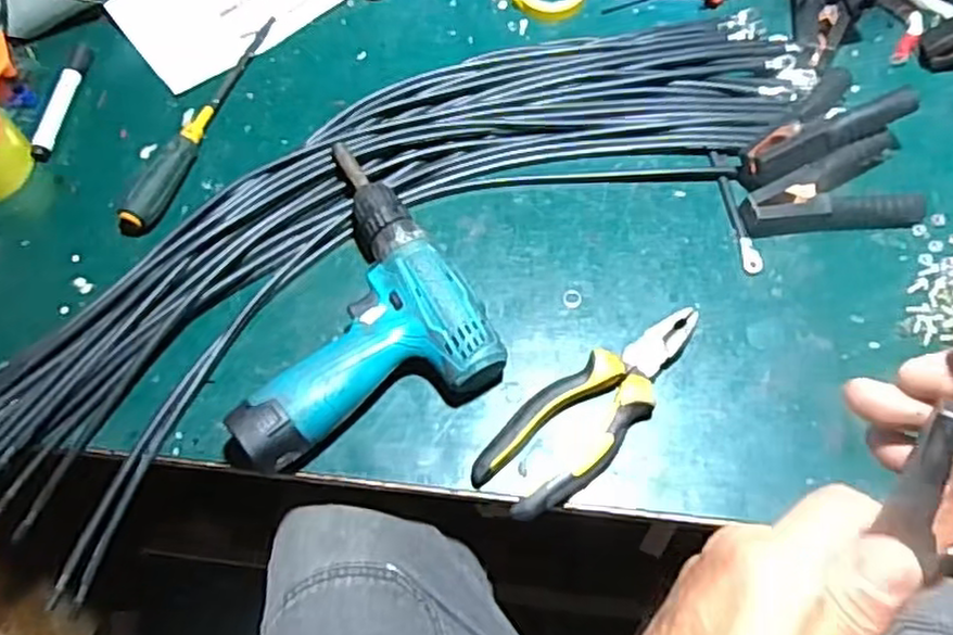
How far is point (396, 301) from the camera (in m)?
0.545
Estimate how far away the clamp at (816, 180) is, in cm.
61.4
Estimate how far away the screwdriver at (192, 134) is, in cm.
67.6
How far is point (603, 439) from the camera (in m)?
0.531
